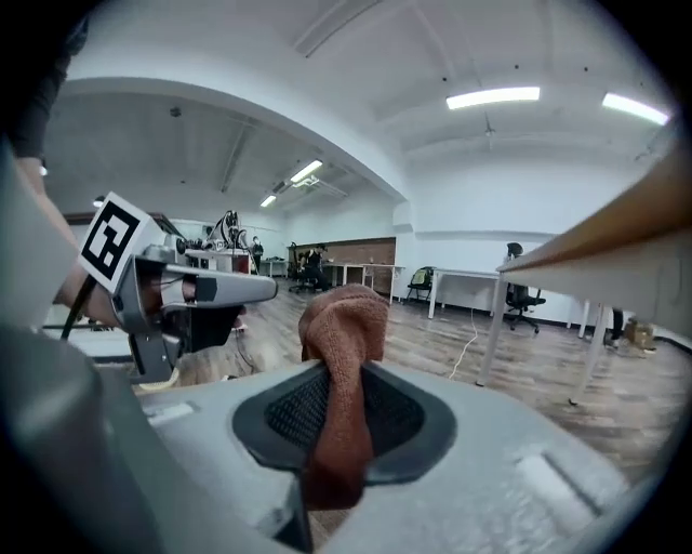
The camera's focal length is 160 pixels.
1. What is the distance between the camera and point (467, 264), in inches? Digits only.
101.5
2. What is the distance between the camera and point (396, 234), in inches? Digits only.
135.0
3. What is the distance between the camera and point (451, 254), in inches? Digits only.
109.1
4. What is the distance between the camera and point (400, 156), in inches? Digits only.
108.0
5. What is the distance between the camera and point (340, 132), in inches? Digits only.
64.4
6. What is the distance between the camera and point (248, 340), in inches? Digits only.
49.4
